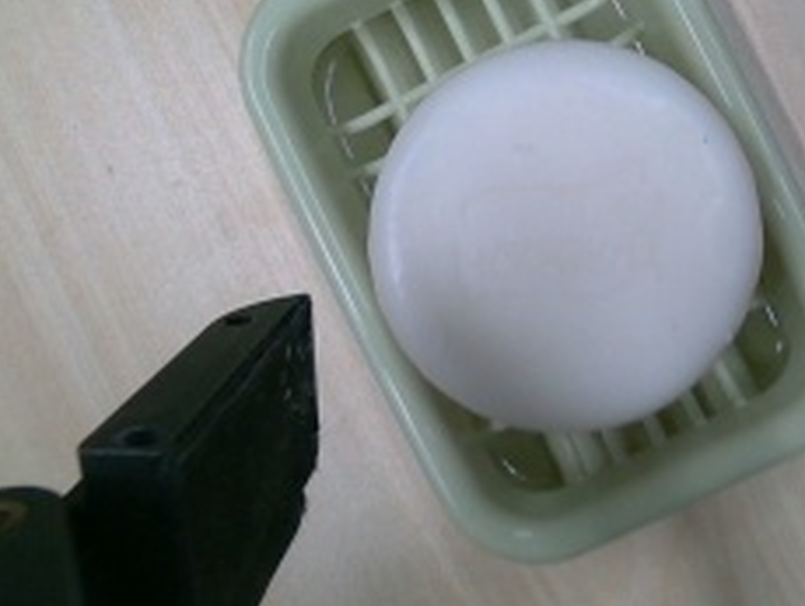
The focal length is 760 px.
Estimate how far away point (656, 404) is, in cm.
12.2
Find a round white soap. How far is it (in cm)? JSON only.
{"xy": [565, 232], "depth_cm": 11.9}
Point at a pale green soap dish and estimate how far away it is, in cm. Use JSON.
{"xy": [302, 36], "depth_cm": 14.4}
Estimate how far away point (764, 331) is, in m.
0.15
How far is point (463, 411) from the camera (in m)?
0.15
